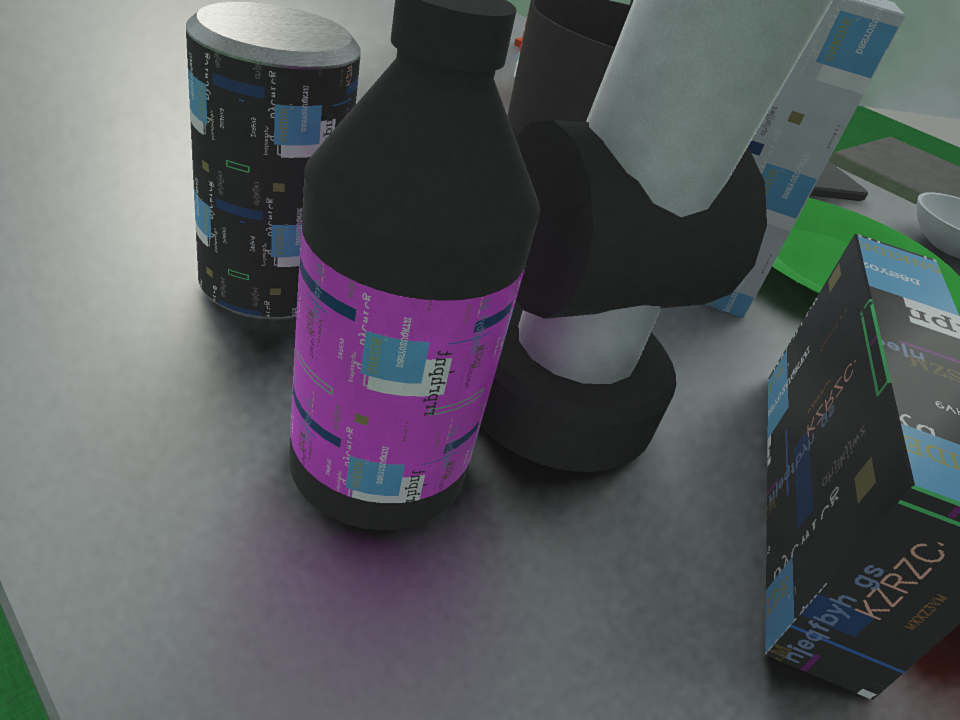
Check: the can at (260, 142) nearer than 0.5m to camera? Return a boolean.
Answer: true
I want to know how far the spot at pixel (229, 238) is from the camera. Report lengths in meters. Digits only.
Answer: 0.300
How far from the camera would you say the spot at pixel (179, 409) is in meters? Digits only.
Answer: 0.276
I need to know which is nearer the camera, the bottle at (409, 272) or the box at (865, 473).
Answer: bottle
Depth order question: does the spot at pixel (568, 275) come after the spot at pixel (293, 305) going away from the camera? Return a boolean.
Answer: false
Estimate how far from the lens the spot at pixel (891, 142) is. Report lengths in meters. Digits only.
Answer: 2.124
